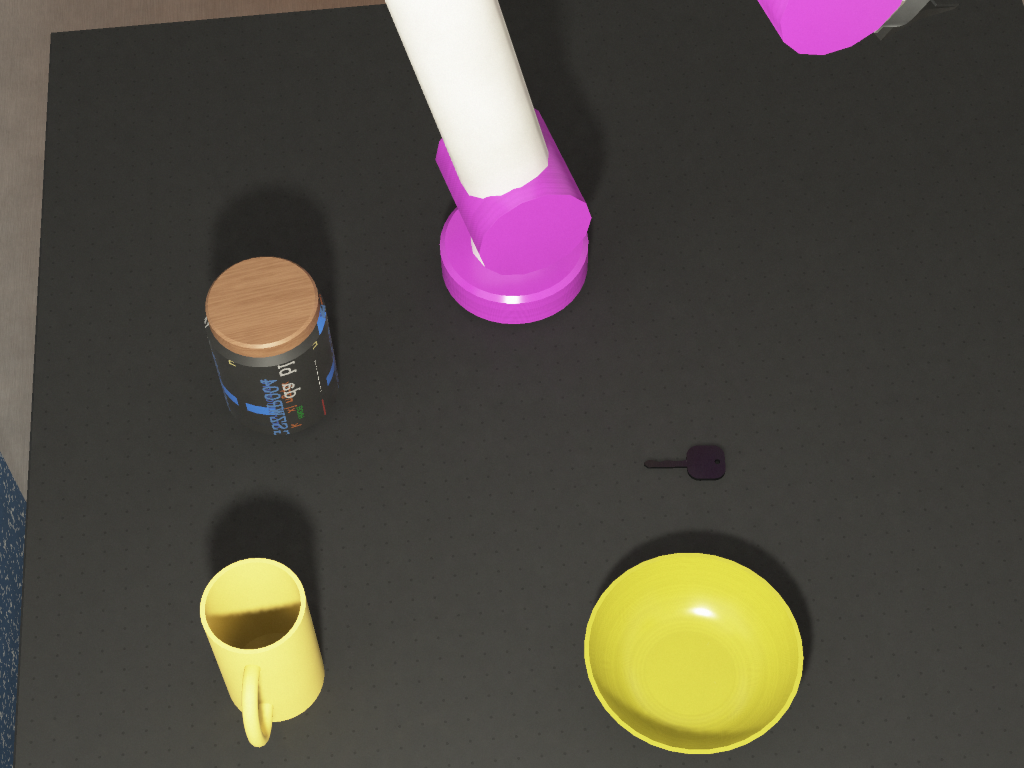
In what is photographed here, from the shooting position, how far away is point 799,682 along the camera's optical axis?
116.2 centimetres

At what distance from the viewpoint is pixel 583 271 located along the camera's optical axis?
136.8 centimetres

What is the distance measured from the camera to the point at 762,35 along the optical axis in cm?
152.4

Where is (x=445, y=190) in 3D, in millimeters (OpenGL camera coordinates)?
(-53, 155, -1440)

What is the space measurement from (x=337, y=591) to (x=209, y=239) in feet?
1.084

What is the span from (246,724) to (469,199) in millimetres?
407

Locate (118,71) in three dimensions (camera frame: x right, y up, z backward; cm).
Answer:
(-33.3, 26.4, -151.5)

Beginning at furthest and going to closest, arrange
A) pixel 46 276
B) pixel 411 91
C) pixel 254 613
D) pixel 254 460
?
pixel 411 91 > pixel 46 276 > pixel 254 460 > pixel 254 613

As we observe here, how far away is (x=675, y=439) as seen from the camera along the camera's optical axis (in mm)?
1311

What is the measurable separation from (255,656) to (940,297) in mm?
603

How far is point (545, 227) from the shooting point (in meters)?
1.288

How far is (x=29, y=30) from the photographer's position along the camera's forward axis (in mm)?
2739

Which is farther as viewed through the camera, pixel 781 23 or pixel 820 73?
pixel 820 73

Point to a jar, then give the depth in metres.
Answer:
[271, 345], 1.222 metres

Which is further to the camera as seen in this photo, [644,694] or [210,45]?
[210,45]

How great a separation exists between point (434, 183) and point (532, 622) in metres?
0.395

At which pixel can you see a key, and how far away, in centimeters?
(697, 463), 129.6 centimeters

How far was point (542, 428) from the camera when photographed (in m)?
1.318

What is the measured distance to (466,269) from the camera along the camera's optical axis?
4.441 ft
